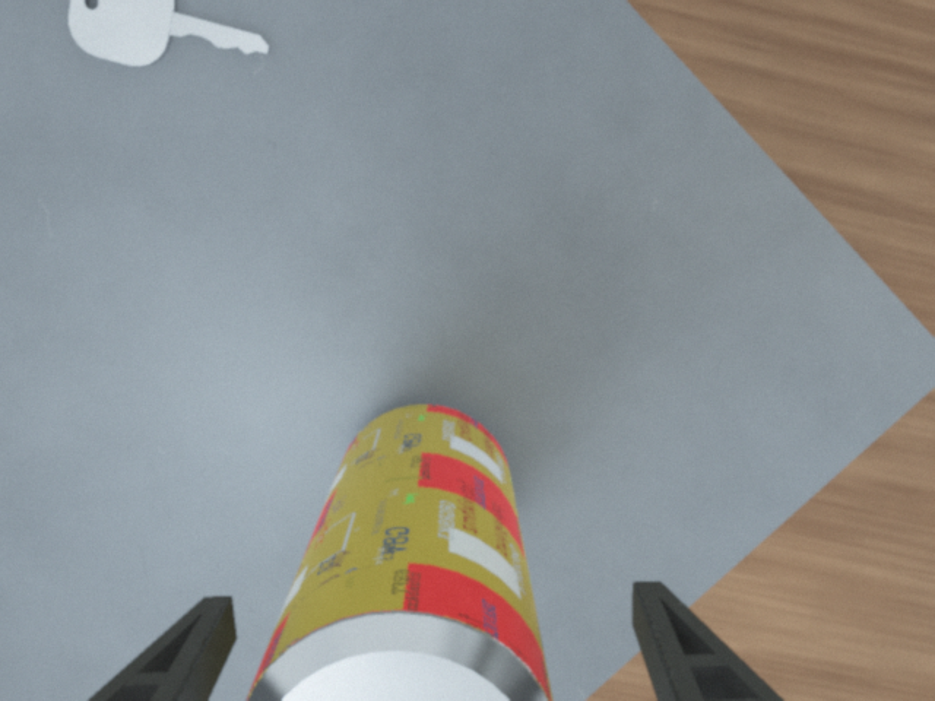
The alignment correction needed for the can located at x=412, y=576 in the gripper's own frame is 0.3 cm to the left and 1.2 cm up.
The gripper is lined up with the key located at x=146, y=31 once it moves 8.3 cm to the left and 11.3 cm up.
Centering the claw on pixel x=252, y=59 means moving it 5.5 cm to the left and 10.6 cm up.
To land the fingertips on pixel x=403, y=359, translate the gripper 1.3 cm to the left, 1.9 cm up and 10.9 cm forward.
Before approaching pixel x=532, y=6, the arm must first move 2.4 cm to the right and 12.0 cm up.
The key located at x=146, y=31 is at a depth of 23.3 cm.
